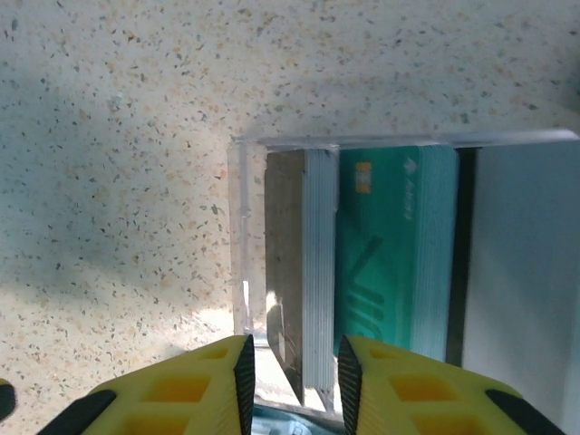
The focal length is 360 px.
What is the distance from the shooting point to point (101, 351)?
20.0 centimetres

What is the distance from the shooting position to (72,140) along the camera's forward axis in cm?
18.2

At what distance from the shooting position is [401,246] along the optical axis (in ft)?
0.363

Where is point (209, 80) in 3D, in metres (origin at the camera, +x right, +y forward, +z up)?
(-0.039, 0.168, 0.067)

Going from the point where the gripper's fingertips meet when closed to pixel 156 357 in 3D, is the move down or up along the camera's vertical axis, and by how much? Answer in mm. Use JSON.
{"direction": "down", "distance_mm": 41}

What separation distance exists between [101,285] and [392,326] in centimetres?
15.7

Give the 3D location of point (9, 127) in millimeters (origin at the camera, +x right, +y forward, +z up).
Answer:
(-148, 185, 49)

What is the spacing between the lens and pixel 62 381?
206mm

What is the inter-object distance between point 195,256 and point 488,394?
0.488ft

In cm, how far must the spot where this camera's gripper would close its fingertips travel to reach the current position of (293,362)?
4.4

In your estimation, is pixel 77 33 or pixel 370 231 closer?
pixel 370 231

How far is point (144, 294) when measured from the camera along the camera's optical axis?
191mm

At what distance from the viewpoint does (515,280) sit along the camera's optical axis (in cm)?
10.3

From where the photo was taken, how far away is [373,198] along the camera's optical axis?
0.120m

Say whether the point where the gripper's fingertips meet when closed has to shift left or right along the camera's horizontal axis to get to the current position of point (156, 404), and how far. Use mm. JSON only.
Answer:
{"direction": "left", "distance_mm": 24}

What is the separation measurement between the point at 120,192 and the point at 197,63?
76 mm

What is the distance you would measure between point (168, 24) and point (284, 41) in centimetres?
5.6

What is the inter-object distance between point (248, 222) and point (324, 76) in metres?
0.078

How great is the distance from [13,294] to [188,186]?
12.5 cm

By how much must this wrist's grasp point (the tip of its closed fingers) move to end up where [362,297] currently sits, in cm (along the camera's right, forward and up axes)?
(2.5, 3.7, 0.6)

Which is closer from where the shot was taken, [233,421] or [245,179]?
[233,421]

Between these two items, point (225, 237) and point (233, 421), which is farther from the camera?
point (225, 237)

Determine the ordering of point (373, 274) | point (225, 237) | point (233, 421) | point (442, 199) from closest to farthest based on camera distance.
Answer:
1. point (233, 421)
2. point (442, 199)
3. point (373, 274)
4. point (225, 237)

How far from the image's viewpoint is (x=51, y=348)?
0.204m

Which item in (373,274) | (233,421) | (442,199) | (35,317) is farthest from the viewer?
(35,317)

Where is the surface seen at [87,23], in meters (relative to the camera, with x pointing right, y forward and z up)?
(-0.099, 0.171, 0.097)

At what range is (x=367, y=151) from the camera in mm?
122
